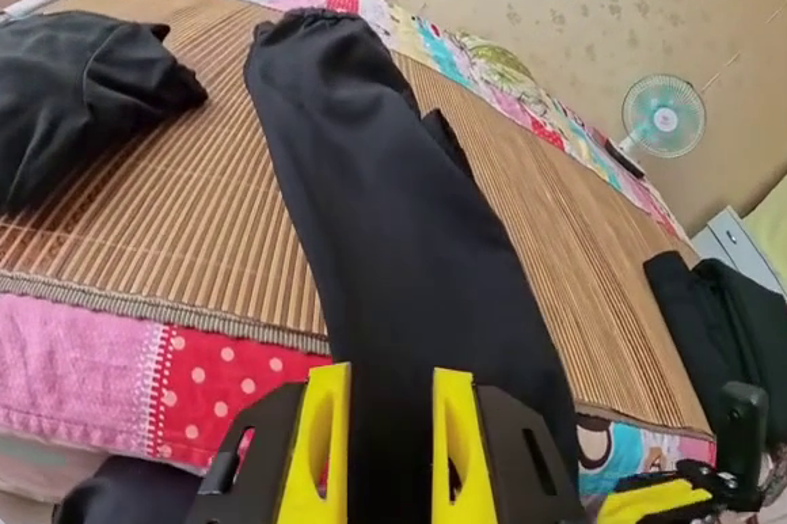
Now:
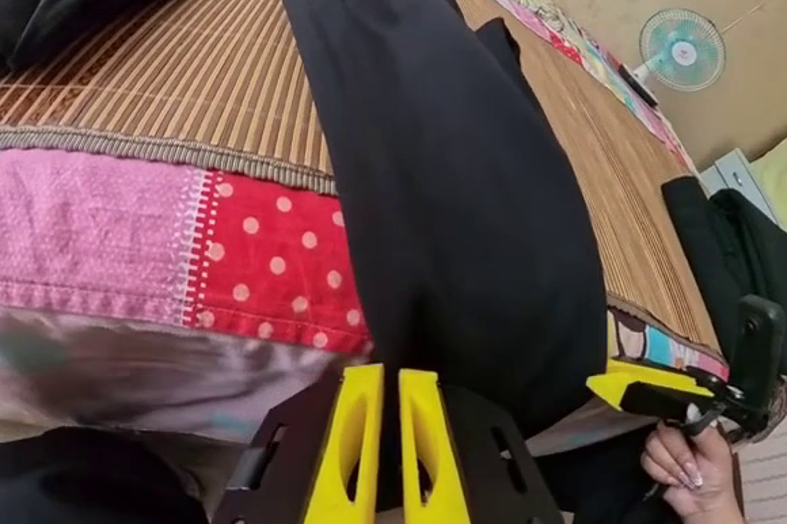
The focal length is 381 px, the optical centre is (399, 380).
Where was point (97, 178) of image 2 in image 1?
[76, 330]
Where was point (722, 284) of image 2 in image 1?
[707, 359]
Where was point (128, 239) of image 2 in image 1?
[100, 385]
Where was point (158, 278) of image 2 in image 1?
[124, 419]
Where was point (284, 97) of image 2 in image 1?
[238, 242]
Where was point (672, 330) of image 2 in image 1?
[644, 421]
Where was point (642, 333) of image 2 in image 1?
[605, 432]
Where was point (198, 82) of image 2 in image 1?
[164, 230]
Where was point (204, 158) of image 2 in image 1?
[161, 313]
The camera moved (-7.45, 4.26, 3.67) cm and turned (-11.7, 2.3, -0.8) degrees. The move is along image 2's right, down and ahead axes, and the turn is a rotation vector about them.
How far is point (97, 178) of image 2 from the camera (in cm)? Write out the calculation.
Match in image 1: (76, 330)
Lens distortion: too large to triangulate
Depth by eye ≈ 18.9 cm
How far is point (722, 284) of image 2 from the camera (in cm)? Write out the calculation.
Match in image 1: (707, 359)
Lens distortion: too large to triangulate
Depth by eye ≈ 74.5 cm
